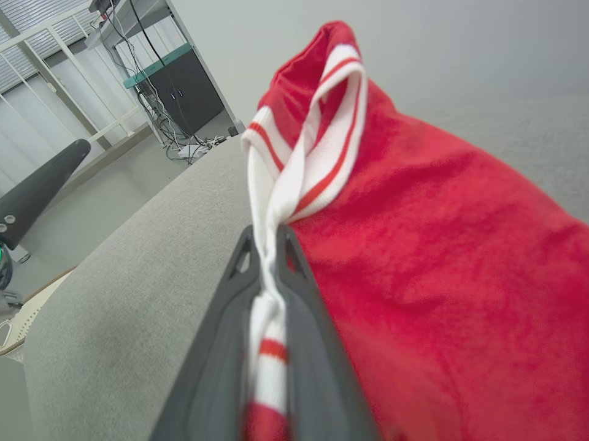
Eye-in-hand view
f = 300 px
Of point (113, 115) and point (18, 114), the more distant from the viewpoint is point (113, 115).
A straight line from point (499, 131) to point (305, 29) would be 0.568 meters long.
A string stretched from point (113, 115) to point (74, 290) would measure 2.312 meters.
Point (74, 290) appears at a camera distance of 0.343 meters.
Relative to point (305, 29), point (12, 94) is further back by 1.102 meters.
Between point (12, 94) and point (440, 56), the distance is 2.515 meters.
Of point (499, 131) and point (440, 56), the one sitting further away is point (440, 56).
